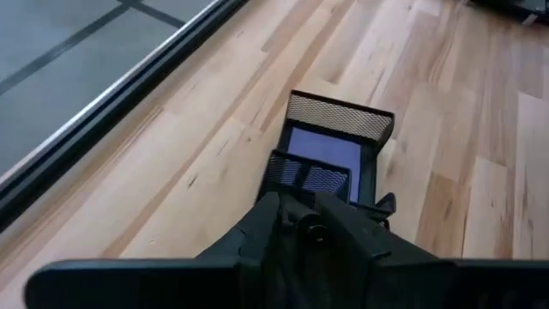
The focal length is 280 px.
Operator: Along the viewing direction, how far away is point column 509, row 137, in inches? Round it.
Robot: About 13 in
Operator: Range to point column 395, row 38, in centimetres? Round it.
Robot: About 42 cm
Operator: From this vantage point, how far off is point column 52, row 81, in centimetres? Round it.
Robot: About 142 cm
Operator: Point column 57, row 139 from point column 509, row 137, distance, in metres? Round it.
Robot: About 0.50 m
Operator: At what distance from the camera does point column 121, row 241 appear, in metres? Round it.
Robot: About 0.23 m
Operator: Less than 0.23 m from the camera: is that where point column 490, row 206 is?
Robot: Nope
